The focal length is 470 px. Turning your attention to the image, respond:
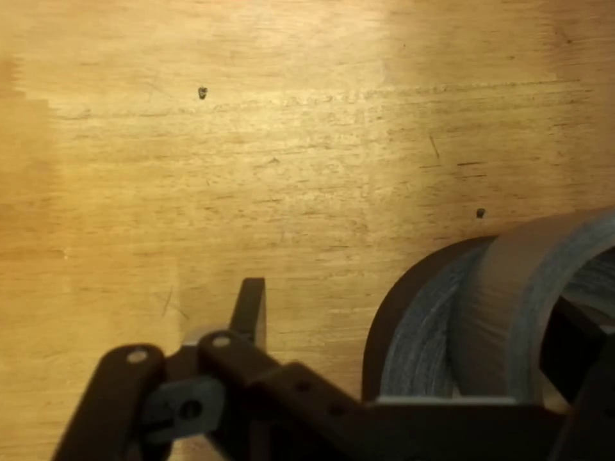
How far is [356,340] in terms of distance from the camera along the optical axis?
0.718 feet

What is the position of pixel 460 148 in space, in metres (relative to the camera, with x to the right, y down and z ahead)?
(0.073, -0.039, 0.224)

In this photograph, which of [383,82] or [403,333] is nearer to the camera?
[403,333]

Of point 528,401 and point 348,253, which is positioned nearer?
point 528,401

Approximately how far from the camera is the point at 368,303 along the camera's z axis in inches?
8.66

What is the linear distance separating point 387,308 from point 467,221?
60mm

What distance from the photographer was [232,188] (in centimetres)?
22.2

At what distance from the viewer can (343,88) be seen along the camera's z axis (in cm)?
22.5

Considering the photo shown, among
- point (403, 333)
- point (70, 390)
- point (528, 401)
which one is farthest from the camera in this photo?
point (70, 390)

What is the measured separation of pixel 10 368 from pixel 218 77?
0.548 ft

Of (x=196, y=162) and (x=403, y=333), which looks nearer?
(x=403, y=333)

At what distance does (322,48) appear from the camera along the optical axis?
226mm

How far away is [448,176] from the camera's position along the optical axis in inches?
8.79

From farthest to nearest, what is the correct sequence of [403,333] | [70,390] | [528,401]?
[70,390] > [403,333] > [528,401]

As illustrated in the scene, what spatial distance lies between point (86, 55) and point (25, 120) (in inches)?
1.66

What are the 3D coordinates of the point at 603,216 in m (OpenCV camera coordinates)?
(0.080, -0.004, 0.128)

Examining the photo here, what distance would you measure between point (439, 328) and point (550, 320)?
0.143ft

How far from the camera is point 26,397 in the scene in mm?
216

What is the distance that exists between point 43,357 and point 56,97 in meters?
0.122

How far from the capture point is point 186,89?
0.224 m

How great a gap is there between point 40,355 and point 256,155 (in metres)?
0.137

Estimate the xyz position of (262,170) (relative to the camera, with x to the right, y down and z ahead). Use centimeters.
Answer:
(-2.1, -2.8, 22.3)

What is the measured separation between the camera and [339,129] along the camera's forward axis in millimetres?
224
